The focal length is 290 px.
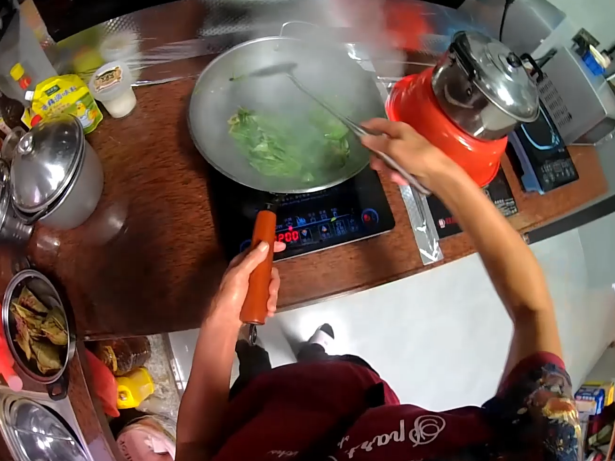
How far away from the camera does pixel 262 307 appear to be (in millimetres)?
339

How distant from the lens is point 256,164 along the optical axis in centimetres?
50.4

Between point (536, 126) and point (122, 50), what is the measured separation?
1257 millimetres

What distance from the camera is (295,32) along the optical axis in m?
0.633

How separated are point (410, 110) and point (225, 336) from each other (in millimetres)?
627

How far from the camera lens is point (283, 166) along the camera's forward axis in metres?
0.516

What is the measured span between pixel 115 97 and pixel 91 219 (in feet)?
0.889

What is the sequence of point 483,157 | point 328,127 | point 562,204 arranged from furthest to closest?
1. point 562,204
2. point 483,157
3. point 328,127

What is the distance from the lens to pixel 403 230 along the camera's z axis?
23.36 inches

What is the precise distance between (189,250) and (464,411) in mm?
496

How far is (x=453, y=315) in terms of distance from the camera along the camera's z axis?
4.659 ft

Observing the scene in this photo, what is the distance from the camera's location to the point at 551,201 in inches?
29.85

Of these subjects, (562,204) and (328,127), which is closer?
(328,127)

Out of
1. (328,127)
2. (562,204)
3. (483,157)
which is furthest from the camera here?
(562,204)

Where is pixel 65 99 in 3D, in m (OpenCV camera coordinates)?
(-0.550, -0.282, 0.427)

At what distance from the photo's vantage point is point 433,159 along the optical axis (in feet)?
0.974

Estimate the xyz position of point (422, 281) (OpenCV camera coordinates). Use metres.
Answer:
(0.617, 0.280, 1.464)

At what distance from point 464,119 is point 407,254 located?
36.3 centimetres

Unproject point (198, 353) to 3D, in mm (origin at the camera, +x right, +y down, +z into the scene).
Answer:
(-134, 154, 318)

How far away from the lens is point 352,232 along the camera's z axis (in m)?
0.532

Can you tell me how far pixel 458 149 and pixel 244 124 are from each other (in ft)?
1.625
